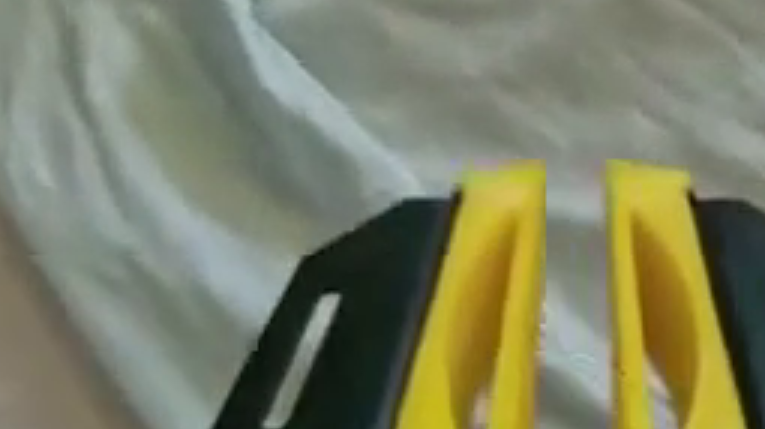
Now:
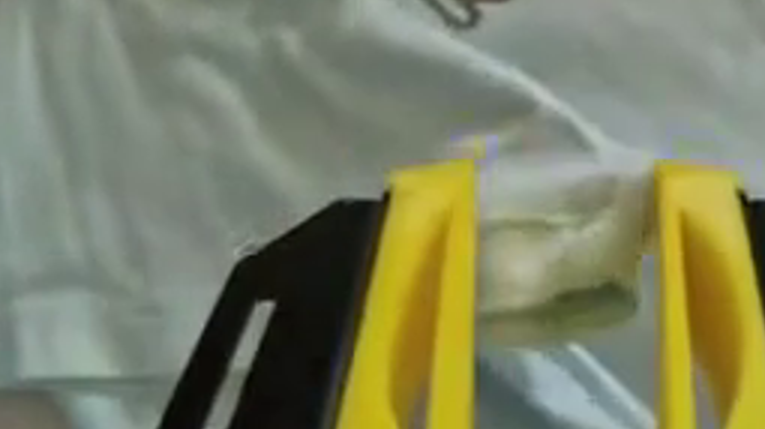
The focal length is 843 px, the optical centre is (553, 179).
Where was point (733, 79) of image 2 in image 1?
out of view
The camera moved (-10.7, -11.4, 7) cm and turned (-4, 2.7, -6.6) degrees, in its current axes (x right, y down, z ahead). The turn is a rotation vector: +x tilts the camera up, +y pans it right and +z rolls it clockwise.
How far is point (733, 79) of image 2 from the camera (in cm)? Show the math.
Match in image 1: out of view, so can't triangulate
Depth ≈ 21.0 cm
